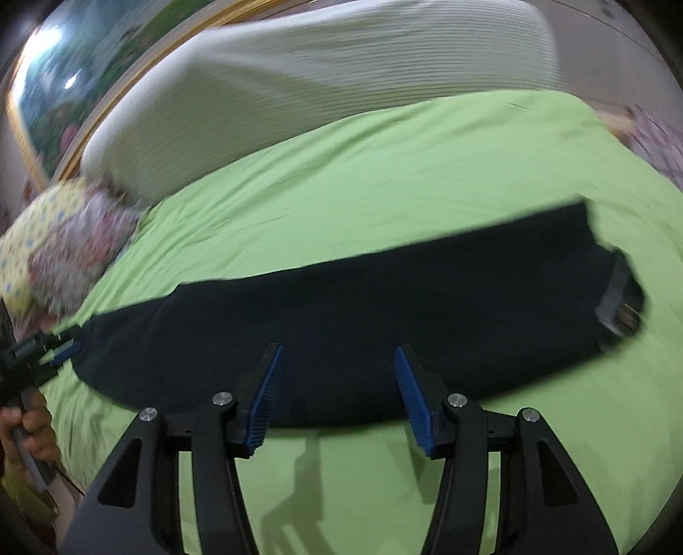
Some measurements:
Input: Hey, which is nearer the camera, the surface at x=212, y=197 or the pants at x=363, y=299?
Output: The pants at x=363, y=299.
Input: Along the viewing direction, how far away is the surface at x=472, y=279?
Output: 150mm.
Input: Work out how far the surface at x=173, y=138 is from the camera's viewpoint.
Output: 475mm.
